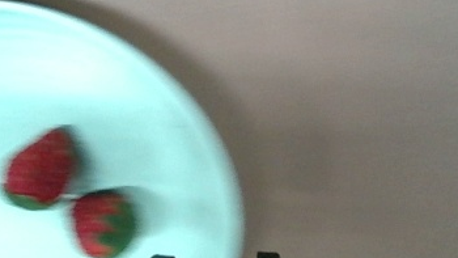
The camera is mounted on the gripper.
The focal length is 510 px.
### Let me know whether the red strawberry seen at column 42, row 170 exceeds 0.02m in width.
Yes.

